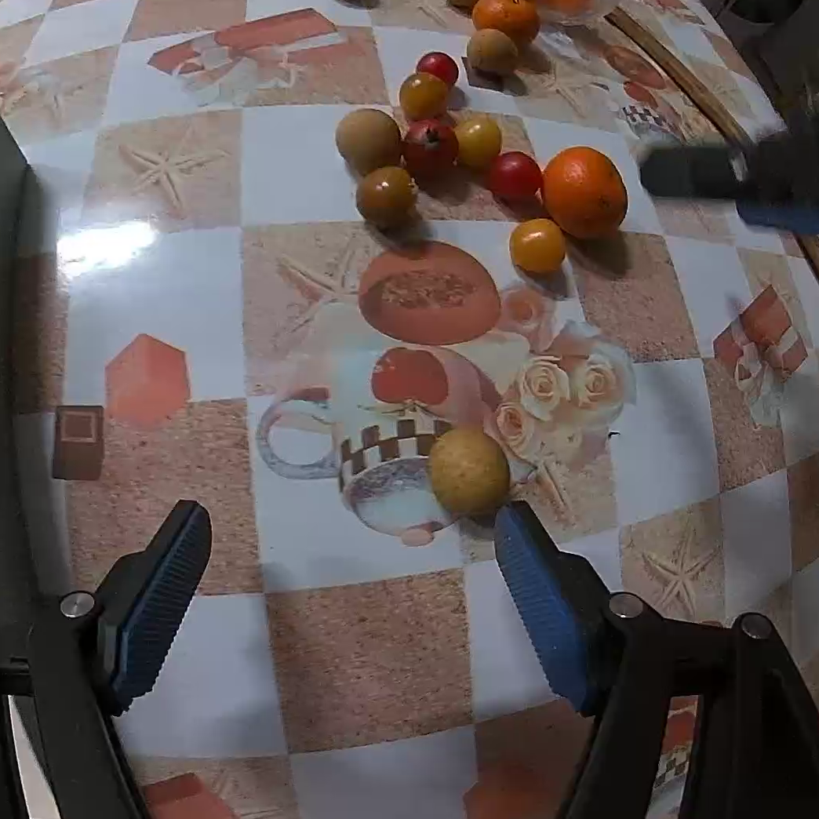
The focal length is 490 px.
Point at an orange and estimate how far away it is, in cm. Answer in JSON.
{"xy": [584, 193], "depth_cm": 16.1}
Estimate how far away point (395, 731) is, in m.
0.135
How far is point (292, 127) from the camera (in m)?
0.184
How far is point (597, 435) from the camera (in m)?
0.168
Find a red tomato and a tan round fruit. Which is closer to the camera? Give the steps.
Red tomato: at (515, 176), depth ≈ 17.1 cm
Tan round fruit: at (467, 466), depth ≈ 13.7 cm
Comparison: 13.7 < 17.1
Closer: tan round fruit
